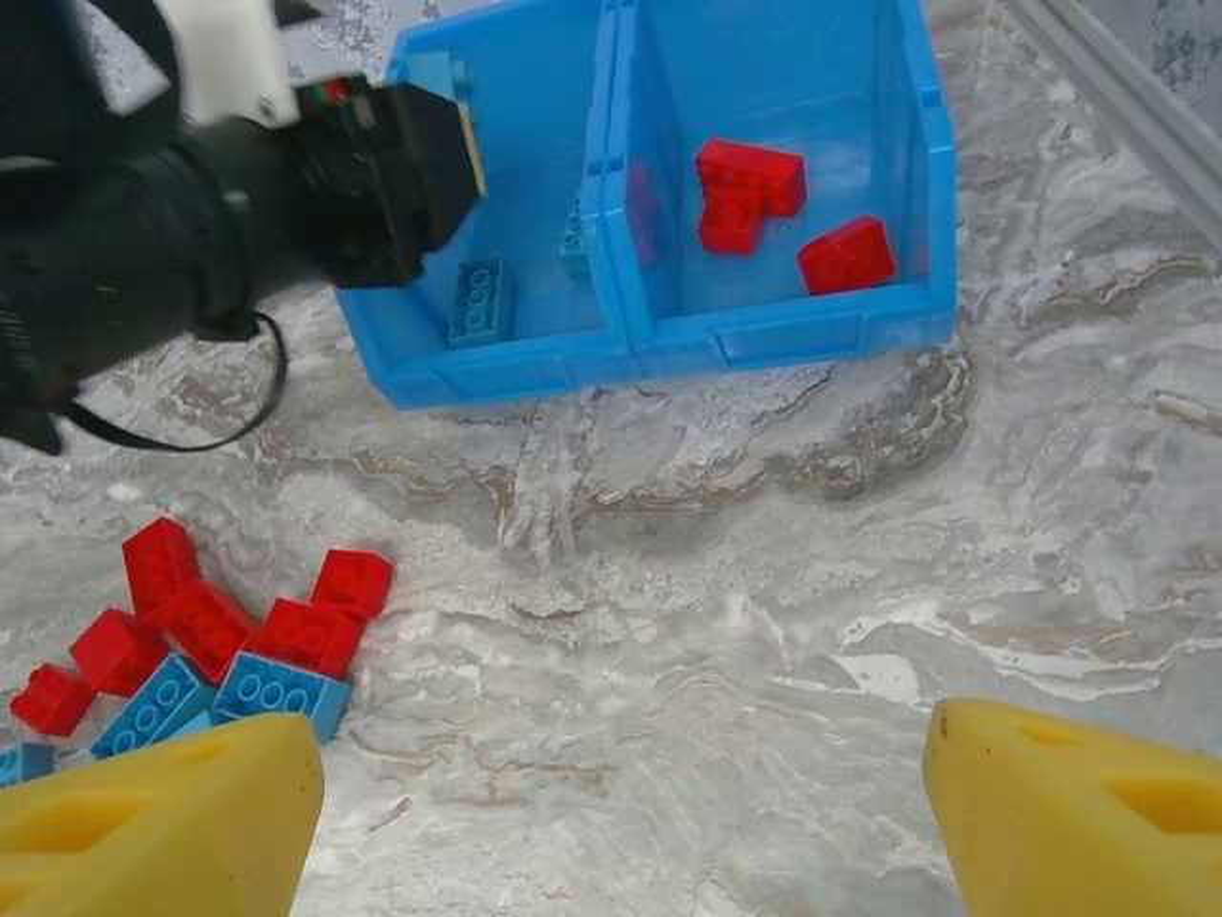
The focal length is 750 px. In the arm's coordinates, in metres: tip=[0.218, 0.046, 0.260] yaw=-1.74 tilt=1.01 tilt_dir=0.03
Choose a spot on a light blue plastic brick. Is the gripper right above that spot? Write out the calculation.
Light blue plastic brick: pixel (260, 686)
Where the gripper would land: (808, 848)
Gap right in the image ≈ -0.265 m
Gap up in the image ≈ 0.082 m
Image right, in the arm's axes = (cos(yaw), sin(yaw)) = (cos(-1.74), sin(-1.74)) = (-0.168, -0.986)
Image up, in the arm's axes = (-sin(yaw), cos(yaw)) = (0.986, -0.168)
Move = gap right × image right + gap up × image up = -0.265 × (-0.168, -0.986) + 0.082 × (0.986, -0.168) = (0.125, 0.248) m
Goal = tip + move = (0.218, 0.046) + (0.125, 0.248) = (0.343, 0.294) m
Distance to move = √(0.125² + 0.248²) = 0.278 m
Lined up (within 0.02 m)? 0.278 ≥ 0.02, so no
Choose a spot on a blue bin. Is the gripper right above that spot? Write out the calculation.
Blue bin: pixel (600, 94)
Where the gripper would land: (808, 848)
Gap right in the image ≈ -0.044 m
Gap up in the image ≈ 0.343 m
Image right, in the arm's axes = (cos(yaw), sin(yaw)) = (cos(-1.74), sin(-1.74)) = (-0.168, -0.986)
Image up, in the arm's axes = (-sin(yaw), cos(yaw)) = (0.986, -0.168)
Move = gap right × image right + gap up × image up = -0.044 × (-0.168, -0.986) + 0.343 × (0.986, -0.168) = (0.346, -0.014) m
Goal = tip + move = (0.218, 0.046) + (0.346, -0.014) = (0.564, 0.032) m
Distance to move = √(0.346² + (-0.014)²) = 0.346 m
Lined up (within 0.02 m)? 0.346 ≥ 0.02, so no
